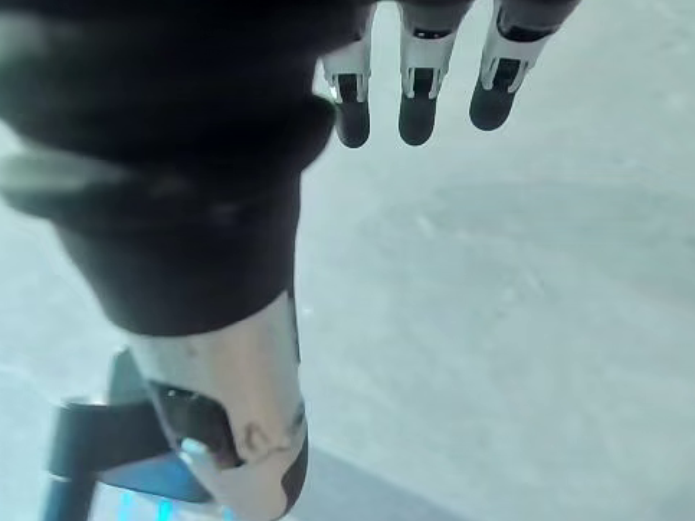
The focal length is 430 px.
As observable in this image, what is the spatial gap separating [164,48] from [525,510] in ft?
0.63

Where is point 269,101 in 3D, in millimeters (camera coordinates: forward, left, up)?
(52, 9, 20)

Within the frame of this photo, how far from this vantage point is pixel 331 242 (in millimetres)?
210

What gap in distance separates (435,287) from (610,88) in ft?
0.41

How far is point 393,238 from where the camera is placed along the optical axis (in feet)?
0.67

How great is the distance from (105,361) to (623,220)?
0.824 ft

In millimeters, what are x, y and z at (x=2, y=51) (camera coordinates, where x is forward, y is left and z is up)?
(43, 35, 21)

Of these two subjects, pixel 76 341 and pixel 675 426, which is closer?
pixel 675 426

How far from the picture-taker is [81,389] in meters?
0.22

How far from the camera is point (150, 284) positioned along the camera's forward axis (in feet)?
0.20

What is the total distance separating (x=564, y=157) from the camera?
0.651 ft

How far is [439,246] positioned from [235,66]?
0.535 ft

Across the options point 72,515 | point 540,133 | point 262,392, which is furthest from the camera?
point 540,133

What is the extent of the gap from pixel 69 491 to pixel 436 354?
148 mm

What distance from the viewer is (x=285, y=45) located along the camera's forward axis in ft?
0.16

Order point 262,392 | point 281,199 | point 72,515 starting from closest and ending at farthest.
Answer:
point 281,199 → point 262,392 → point 72,515

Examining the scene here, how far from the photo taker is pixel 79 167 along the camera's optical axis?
2.02 inches

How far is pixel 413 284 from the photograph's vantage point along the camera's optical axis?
7.80 inches

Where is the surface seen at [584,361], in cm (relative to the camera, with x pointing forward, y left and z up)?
(17.8, -9.7, -4.1)

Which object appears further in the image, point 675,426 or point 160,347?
point 675,426

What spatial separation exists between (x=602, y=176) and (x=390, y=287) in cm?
10.7

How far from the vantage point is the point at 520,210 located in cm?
19.7
